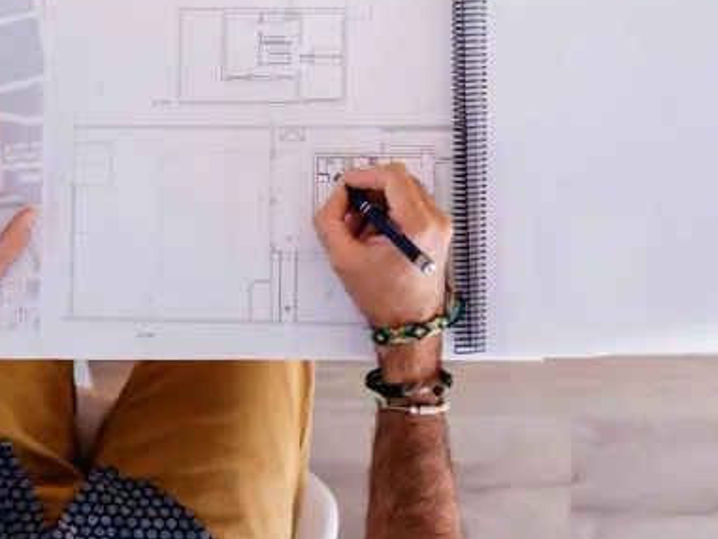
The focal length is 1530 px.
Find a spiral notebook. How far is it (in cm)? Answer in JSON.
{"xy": [607, 157], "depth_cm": 116.0}
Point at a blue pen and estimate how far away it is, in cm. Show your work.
Pixel: (387, 228)
Endpoints: (334, 176), (434, 272)
Size in pixels = sqrt((434 - 334)^2 + (272 - 176)^2) = 139 px
Real size ≈ 10.3 cm
Depth = focal length * real size / size in pixels = 1530 * 10.3 / 139 = 113.4 cm
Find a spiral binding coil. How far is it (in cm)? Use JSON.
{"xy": [472, 153], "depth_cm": 116.1}
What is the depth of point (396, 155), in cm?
117.6
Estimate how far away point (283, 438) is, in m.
1.327
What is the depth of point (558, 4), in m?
1.160
